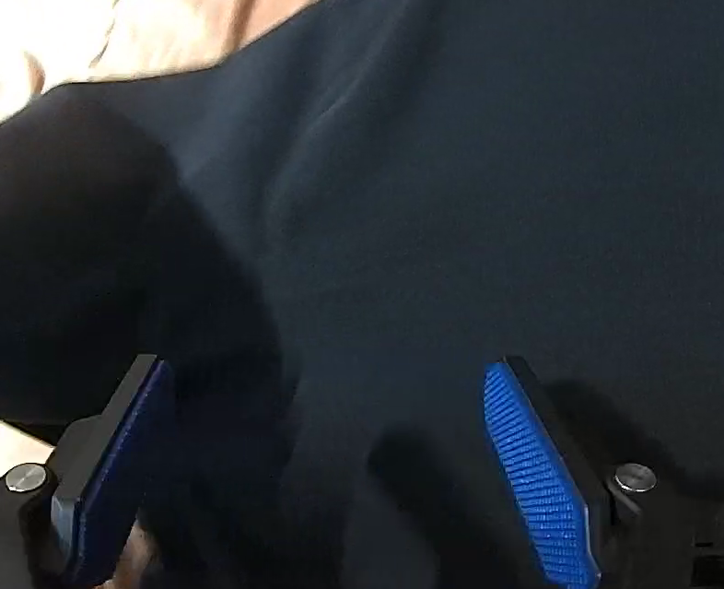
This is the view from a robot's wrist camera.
**So how far away from us is point 654,21 in this picture?**
5.1 inches.

**Depth check: which is nearer the camera, point 706,258 or point 472,26?**
Point 706,258.

**What distance is point 403,214 from the camera at?**
6.3 inches.

**please estimate depth for point 395,433**
6.0 inches.

**How far does point 448,117 lie from the point of view of this shot?**
6.1 inches.

